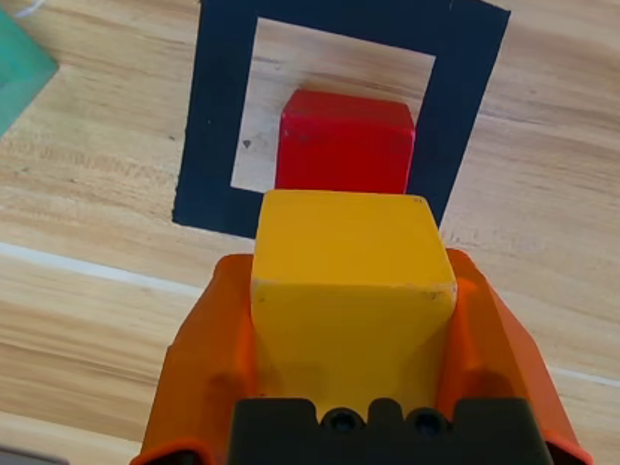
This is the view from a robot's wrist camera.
How far is point x=162, y=208 from point x=44, y=335 (cm)? No need to be exact. Digits only. -> 9
What's the as-the-crow-flies distance from point x=275, y=242 to point x=317, y=228 (cm)? No need to be exact. Digits only. -> 1
Which one is closer up, point x=275, y=242 or point x=44, y=335? -> point x=275, y=242
Point x=72, y=60 — depth (cm)? No need to be exact. Digits only. -> 21
how much deeper in the frame is point x=389, y=290 than point x=555, y=426
Give it in cm. No need to be exact. Digits only. -> 2
Which of these is closer to the viewer: point x=317, y=228 or point x=162, y=208? -> point x=317, y=228
how far apart point x=555, y=426 and point x=72, y=60
Give it in cm. No need to be exact. Digits only. -> 20
